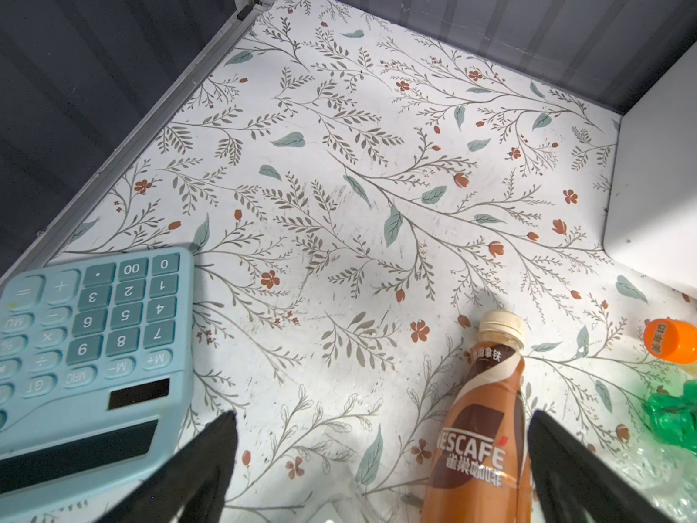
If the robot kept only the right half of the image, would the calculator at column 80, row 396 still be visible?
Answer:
No.
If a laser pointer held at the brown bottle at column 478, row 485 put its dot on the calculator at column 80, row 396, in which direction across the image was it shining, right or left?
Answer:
Left.
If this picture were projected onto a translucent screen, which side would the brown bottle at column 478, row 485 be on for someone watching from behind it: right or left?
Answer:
Left.
